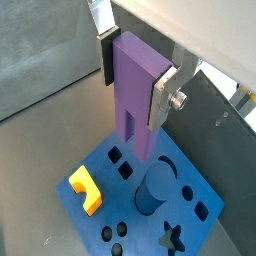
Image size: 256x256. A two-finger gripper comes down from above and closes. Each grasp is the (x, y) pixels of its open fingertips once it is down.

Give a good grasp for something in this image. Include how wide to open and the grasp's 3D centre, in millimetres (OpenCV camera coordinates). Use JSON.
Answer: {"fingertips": [[79, 201], [99, 179]], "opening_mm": 42, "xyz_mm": [-61, 81, 270]}

